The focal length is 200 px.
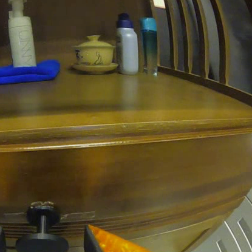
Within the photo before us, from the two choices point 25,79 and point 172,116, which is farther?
point 25,79

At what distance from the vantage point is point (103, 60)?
33.6 cm

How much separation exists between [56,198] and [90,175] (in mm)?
33

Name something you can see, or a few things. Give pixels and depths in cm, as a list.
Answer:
- drawer (49,186): 12.1 cm

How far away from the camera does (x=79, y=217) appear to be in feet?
0.464

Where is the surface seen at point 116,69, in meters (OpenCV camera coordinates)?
(-0.010, -0.125, 0.379)

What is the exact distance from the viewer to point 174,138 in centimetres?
14.4

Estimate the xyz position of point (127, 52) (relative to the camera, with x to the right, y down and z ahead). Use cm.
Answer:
(1.4, -15.2, 34.7)

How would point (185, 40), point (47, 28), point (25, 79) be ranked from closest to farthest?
point (25, 79) → point (185, 40) → point (47, 28)

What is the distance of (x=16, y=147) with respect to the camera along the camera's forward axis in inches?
4.22

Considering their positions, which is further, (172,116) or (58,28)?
(58,28)

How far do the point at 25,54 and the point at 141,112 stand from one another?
0.855 ft

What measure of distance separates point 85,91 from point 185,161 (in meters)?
0.134

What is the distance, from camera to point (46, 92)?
0.684 ft

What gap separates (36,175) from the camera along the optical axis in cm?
11.5

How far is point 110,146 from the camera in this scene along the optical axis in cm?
12.6

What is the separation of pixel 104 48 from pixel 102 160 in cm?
26.6

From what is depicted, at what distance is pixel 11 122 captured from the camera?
12.3 centimetres
